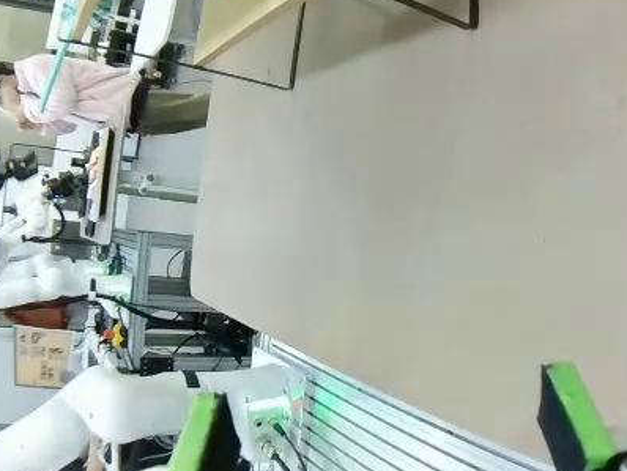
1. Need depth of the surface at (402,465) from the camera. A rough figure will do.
77 cm
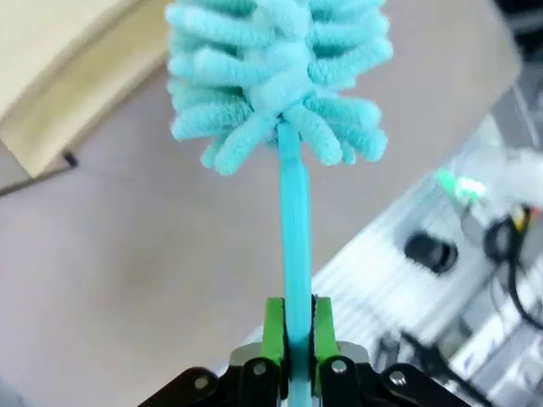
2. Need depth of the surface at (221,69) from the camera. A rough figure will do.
12 cm
